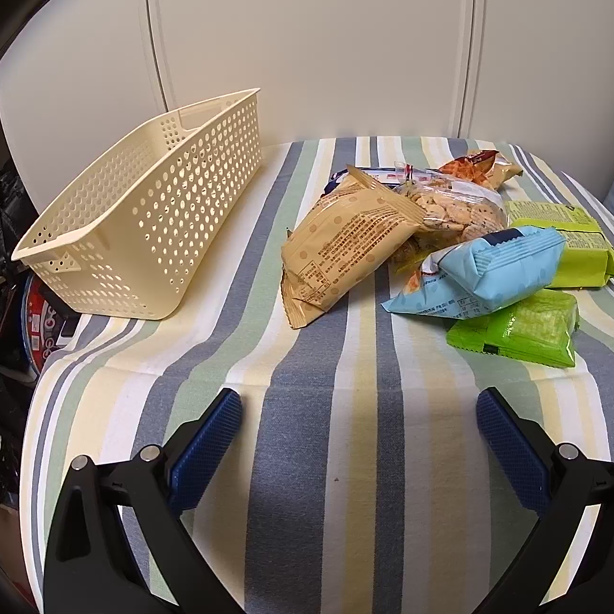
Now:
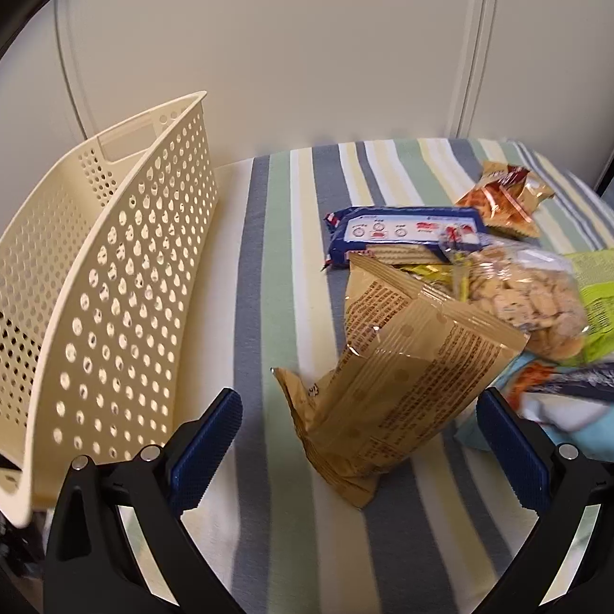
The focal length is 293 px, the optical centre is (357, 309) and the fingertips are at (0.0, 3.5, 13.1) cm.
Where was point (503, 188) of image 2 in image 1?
[469, 161]
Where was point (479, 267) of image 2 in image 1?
[417, 188]
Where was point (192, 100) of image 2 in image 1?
[251, 92]
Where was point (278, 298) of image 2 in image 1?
[287, 217]
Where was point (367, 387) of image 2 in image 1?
[318, 224]
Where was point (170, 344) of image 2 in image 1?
[203, 237]
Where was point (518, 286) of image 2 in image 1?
[440, 201]
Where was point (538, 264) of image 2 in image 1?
[466, 191]
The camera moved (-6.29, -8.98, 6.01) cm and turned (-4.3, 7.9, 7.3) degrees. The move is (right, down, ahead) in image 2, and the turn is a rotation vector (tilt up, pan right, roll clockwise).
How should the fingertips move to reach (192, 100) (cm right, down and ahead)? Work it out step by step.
Same point in image 1: (251, 92)
Lens distortion: too large to triangulate
Depth ≈ 16.3 cm
Right of the camera ≈ -13.4 cm
Down from the camera ≈ -17.0 cm
From the fingertips = (right, down, depth) - fingertips = (-13.4, -17.0, 16.3) - (0.0, 3.5, 13.1) = (-13.4, -20.5, 3.2) cm
Would closing now pinch that exact spot? no
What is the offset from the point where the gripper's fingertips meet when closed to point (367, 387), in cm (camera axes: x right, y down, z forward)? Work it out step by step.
Same point in image 1: (318, 224)
Lens distortion: small
Without the rotation = (318, 224) rotated by (4.3, -7.9, -7.3) degrees = (262, 205)
Parallax in y = 205 - 387 = -182 px
Pixels from centre = 205 - 309 = -104 px
Depth = (focal length × move down - pixels from centre × move ahead) / parallax = (293 × (-8.98) - (-104) × 6.01) / (-182) = (-2631.14 - (-625.04)) / (-182) = -2006.1 / (-182) = 11.0 cm
Right of the camera = (x - centre x) × depth / focal length = (367 - 357) × 11.0 / 293 = 0.4 cm
Down from the camera = (y - centre y) × depth / focal length = (387 - 309) × 11.0 / 293 = 2.9 cm
From the fingertips = (right, down, depth) - fingertips = (0.4, 2.9, 11.0) - (0.0, 3.5, 13.1) = (0.4, -0.6, -2.1) cm
Would closing now pinch that exact spot? maybe
